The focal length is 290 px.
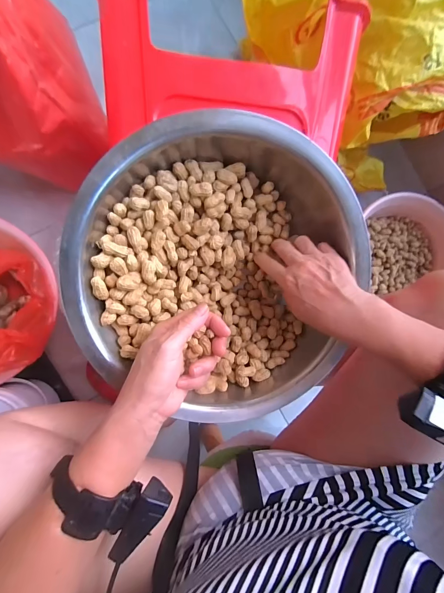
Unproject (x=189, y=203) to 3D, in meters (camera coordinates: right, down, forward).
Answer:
(-0.040, -0.117, 0.365)

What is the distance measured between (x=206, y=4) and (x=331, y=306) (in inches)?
35.36

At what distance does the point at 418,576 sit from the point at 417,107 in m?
0.680

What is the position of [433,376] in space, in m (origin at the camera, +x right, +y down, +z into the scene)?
(0.194, 0.073, 0.268)

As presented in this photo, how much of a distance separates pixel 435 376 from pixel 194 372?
22.6 centimetres

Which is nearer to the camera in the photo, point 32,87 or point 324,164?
point 324,164

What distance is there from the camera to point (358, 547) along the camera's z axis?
228mm

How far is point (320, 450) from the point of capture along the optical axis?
436 millimetres

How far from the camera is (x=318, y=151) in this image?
1.030ft

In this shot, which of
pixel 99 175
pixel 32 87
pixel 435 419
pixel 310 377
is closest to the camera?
pixel 435 419

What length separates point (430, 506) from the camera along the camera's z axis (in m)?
0.856

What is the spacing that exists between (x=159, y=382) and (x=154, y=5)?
94.4 cm

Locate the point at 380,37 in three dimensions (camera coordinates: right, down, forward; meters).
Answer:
(0.253, -0.413, 0.466)

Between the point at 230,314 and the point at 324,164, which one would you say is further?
the point at 230,314

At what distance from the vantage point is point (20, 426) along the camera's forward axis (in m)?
0.329

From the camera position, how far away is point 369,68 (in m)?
0.485

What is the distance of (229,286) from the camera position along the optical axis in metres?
0.422

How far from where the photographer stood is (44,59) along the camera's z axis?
426mm

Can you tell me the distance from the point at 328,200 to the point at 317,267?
80 millimetres

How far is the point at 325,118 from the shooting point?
1.386 ft

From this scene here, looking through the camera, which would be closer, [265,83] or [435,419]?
[435,419]

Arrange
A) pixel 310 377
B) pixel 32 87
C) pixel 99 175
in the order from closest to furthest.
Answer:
pixel 99 175
pixel 310 377
pixel 32 87

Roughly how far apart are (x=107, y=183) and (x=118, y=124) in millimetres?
148
